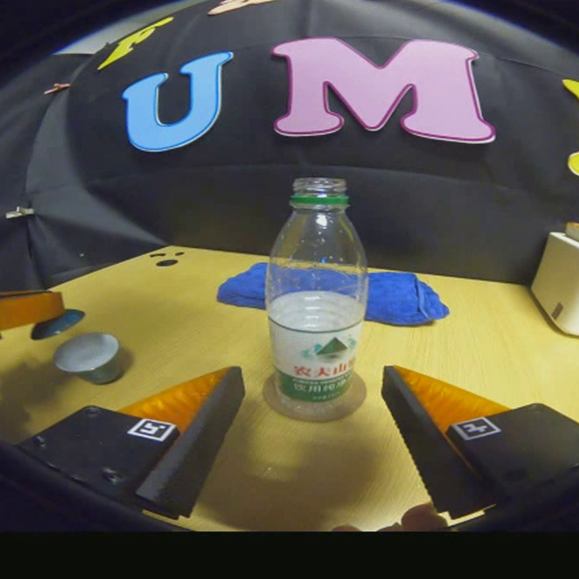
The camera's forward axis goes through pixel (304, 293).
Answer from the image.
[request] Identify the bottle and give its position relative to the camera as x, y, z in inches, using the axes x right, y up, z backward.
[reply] (0.3, 0.4, -6.8)
